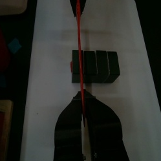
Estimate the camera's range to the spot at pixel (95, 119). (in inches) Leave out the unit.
3.1
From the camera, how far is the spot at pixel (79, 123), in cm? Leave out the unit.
7.5
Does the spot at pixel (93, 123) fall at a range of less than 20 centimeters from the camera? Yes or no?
yes
